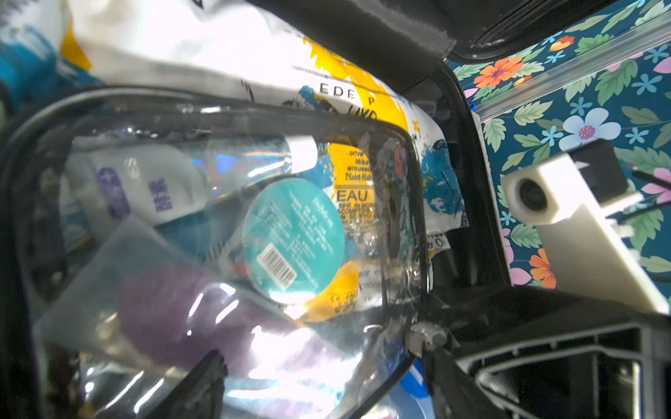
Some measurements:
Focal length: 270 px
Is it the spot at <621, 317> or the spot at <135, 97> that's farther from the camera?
I think the spot at <621, 317>.
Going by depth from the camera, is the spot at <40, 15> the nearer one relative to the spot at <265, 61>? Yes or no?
yes
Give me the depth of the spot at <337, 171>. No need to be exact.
Around 6 in.
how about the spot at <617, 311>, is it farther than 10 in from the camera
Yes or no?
no
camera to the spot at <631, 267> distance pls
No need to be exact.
Close to 5 in.
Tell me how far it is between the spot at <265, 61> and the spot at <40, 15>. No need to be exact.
Around 3 in.
